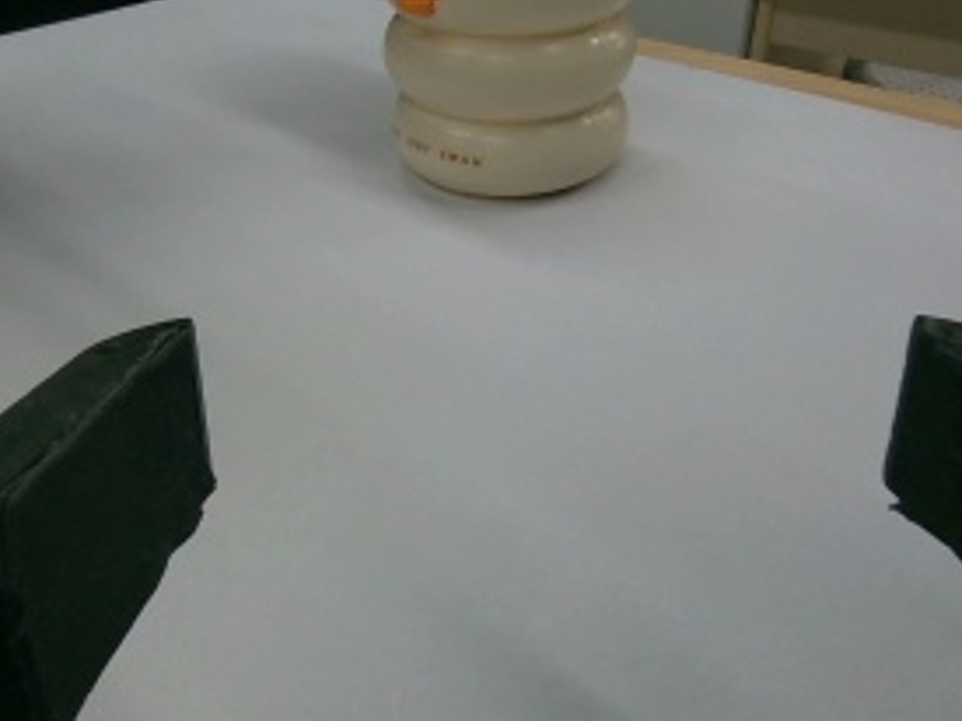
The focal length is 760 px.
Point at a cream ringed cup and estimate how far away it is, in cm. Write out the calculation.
Pixel: (512, 47)
Edge pixels: (386, 62), (633, 42)
Size in the image = sqrt((633 - 386)**2 + (62 - 42)**2) = 248 px
Actual size ~ 9.7 cm
Distance = focal length * actual size / size in the image = 760 * 9.7 / 248 = 29.7 cm
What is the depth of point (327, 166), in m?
0.34
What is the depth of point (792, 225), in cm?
29.2
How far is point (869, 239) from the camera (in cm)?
28.2
